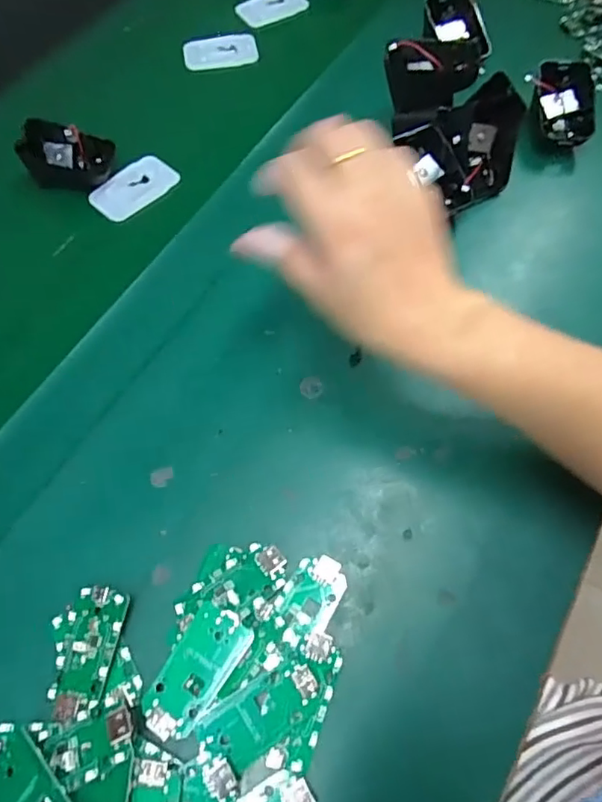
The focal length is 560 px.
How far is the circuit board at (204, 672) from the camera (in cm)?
28.6
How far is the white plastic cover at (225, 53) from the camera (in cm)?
54.0
